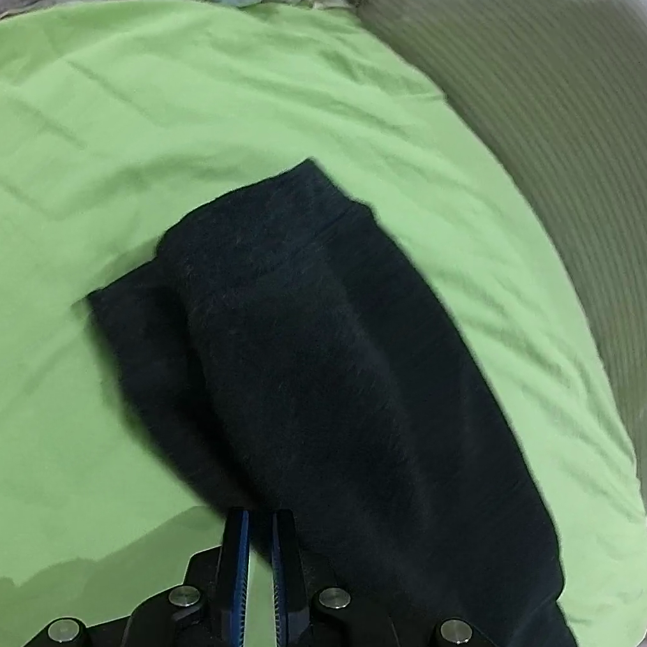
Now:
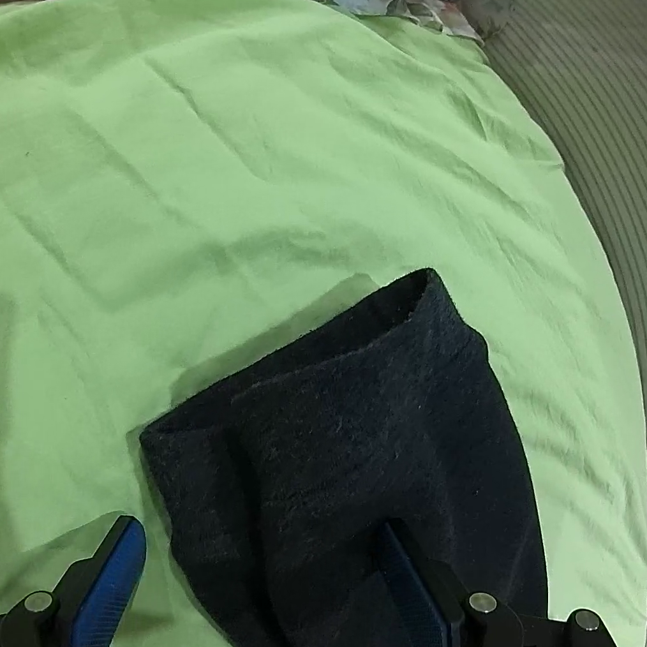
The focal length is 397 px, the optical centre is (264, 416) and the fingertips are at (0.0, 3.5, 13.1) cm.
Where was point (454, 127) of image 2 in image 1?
[326, 76]
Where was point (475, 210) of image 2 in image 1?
[354, 134]
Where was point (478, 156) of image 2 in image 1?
[352, 95]
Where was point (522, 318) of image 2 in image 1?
[418, 215]
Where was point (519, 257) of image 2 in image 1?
[405, 168]
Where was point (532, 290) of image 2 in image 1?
[423, 193]
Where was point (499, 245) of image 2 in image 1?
[384, 161]
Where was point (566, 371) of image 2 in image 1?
[478, 258]
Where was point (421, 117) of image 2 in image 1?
[293, 72]
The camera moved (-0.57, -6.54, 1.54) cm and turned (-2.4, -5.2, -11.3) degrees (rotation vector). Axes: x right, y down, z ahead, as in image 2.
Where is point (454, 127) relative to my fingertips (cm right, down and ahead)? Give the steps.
Match in image 1: (326, 76)
Lens distortion: too large to triangulate
Depth by eye ~ 18.0 cm
Right of the camera ~ 12.1 cm
Down from the camera ~ -18.5 cm
Offset = (right, down, depth) - fingertips = (12.1, -18.5, 18.0) - (0.0, 3.5, 13.1) = (12.1, -22.0, 4.9) cm
If I closed now, would that point be between the fingertips? no
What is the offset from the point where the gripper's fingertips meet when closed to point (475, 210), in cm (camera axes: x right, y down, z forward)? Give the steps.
Match in image 1: (354, 134)
Lens distortion: too large to triangulate
Depth by eye ~ 18.8 cm
Right of the camera ~ 12.6 cm
Down from the camera ~ -12.3 cm
Offset = (right, down, depth) - fingertips = (12.6, -12.3, 18.8) - (0.0, 3.5, 13.1) = (12.6, -15.8, 5.7) cm
If I closed now, would that point be between the fingertips? no
